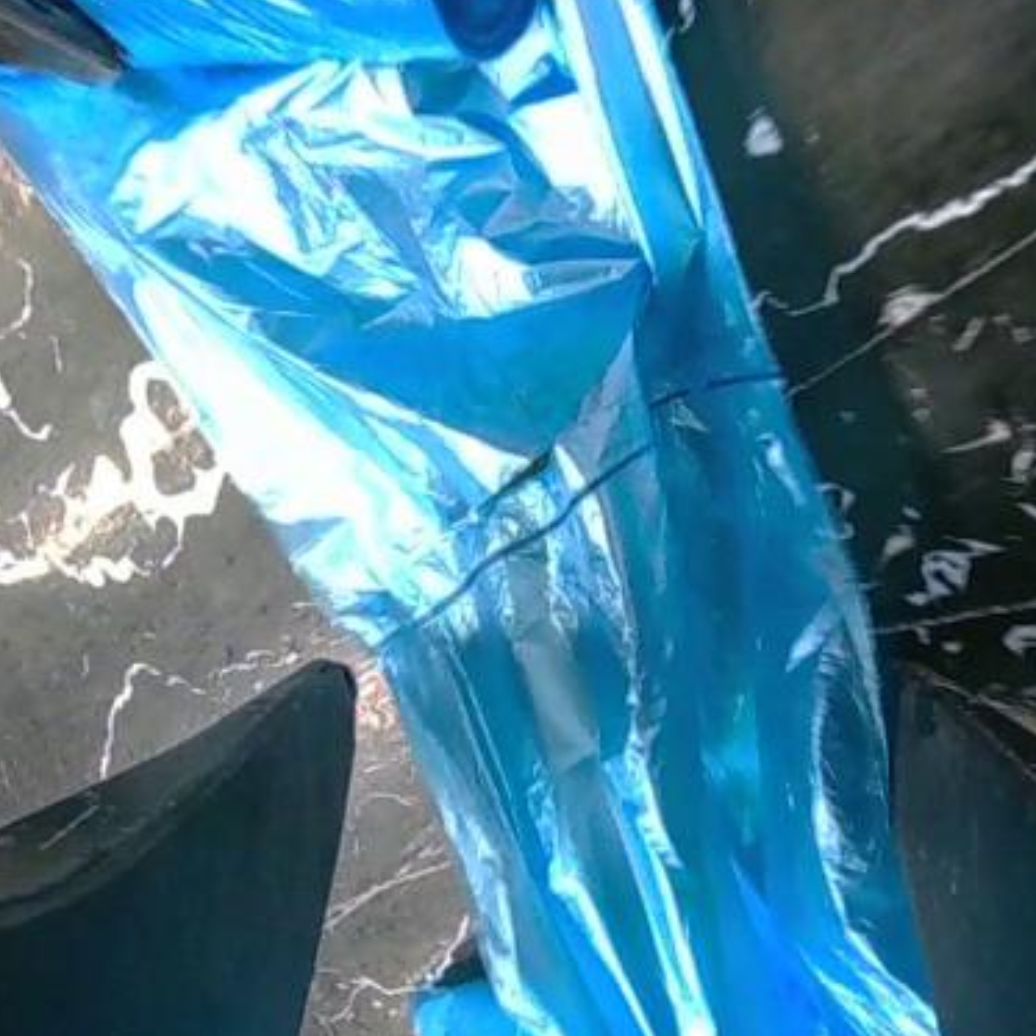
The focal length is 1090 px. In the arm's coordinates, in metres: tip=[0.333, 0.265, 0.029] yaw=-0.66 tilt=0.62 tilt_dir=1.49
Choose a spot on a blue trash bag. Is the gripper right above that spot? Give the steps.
Blue trash bag: at (434, 281)
Where the gripper would land: (620, 692)
Offset right in the image ≈ -0.026 m
Offset up in the image ≈ 0.053 m
Image right, in the arm's axes = (cos(yaw), sin(yaw)) = (cos(-0.66), sin(-0.66)) = (0.790, -0.613)
Image up, in the arm's axes = (-sin(yaw), cos(yaw)) = (0.613, 0.790)
Move = offset right · image right + offset up · image up = -0.026 · (0.790, -0.613) + 0.053 · (0.613, 0.790) = (0.012, 0.058) m
Target = tip + move = (0.333, 0.265) + (0.012, 0.058) = (0.345, 0.323) m
Distance to move = √(0.012² + 0.058²) = 0.059 m
Lined up (within 0.02 m)? 0.059 ≥ 0.02, so no
